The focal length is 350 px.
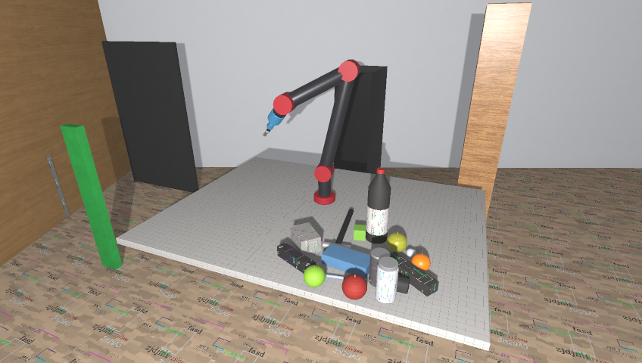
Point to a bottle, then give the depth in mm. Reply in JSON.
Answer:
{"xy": [378, 208], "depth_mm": 1373}

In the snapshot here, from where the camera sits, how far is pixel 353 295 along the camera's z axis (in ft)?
3.64

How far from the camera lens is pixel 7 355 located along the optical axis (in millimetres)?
1756

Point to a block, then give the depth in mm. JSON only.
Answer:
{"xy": [359, 232], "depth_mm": 1445}

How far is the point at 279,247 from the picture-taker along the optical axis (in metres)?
1.34

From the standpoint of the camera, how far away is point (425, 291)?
1155mm

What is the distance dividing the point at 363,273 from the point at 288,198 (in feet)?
2.31

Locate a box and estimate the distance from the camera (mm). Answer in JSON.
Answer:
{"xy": [347, 260], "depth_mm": 1265}

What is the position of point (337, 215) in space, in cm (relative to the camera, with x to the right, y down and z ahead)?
(7.6, 15.8, 165.9)

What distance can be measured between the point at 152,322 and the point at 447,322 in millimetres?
1619

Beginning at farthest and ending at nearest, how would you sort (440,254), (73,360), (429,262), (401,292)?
1. (73,360)
2. (440,254)
3. (429,262)
4. (401,292)

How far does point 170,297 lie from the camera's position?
2125 millimetres

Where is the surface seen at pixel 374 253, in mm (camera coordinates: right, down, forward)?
(176, 239, 1169)

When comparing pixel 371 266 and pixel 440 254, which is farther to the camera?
pixel 440 254

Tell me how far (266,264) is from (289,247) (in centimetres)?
10.5

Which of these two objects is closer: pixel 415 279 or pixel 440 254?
pixel 415 279

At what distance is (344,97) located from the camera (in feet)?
5.07

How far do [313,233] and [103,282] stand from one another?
5.471 feet

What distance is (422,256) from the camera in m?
1.25

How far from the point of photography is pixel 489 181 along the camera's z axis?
6.760 ft
